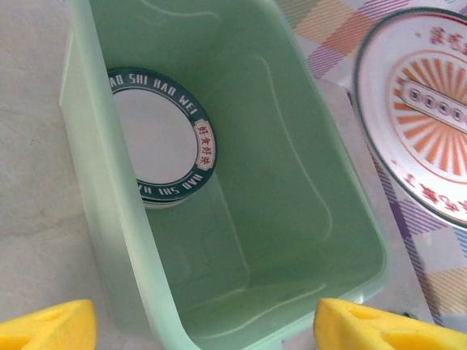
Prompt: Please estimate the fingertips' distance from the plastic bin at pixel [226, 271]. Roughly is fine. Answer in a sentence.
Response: The gap between the jaw tips and the plastic bin at pixel [226, 271] is about 35 cm.

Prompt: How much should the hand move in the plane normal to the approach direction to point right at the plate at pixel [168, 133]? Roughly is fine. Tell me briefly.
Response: It's 4 cm left and 4 cm down.

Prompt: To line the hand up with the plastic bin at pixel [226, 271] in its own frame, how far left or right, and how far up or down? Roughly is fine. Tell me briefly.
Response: You'd move 3 cm right and 21 cm down.

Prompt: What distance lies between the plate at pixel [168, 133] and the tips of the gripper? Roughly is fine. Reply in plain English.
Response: Straight-line range from the fingertips to the plate at pixel [168, 133]: 35 cm.

